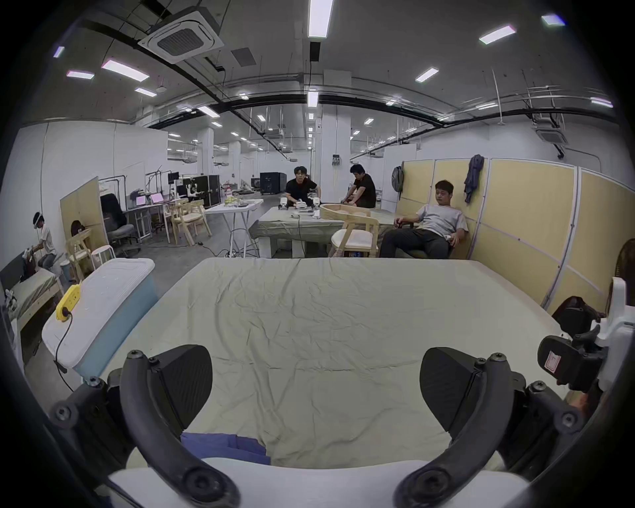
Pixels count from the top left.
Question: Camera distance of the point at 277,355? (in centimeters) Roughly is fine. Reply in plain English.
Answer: The point at 277,355 appears at a camera distance of 48 centimeters.

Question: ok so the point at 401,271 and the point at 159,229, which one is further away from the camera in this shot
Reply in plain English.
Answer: Checking the point at 401,271 against the point at 159,229, the farther from the camera turns out to be the point at 159,229.

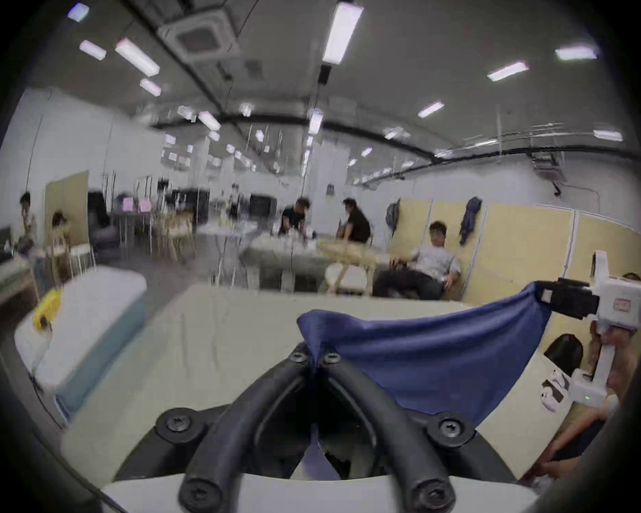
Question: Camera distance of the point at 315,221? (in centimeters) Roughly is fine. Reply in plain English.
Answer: The point at 315,221 appears at a camera distance of 660 centimeters.

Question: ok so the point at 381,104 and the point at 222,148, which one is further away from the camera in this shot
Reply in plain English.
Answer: Checking the point at 381,104 against the point at 222,148, the farther from the camera turns out to be the point at 222,148.

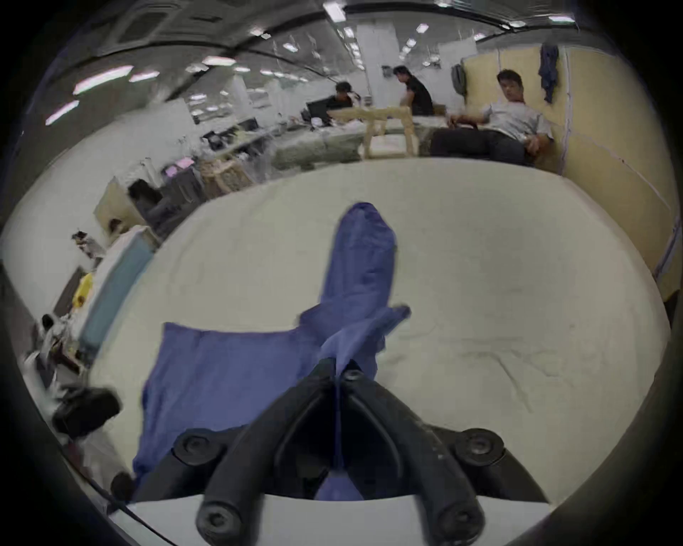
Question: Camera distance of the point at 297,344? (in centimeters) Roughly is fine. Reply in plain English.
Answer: The point at 297,344 appears at a camera distance of 28 centimeters.

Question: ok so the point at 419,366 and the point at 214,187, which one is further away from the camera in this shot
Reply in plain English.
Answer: Checking the point at 419,366 against the point at 214,187, the farther from the camera turns out to be the point at 214,187.

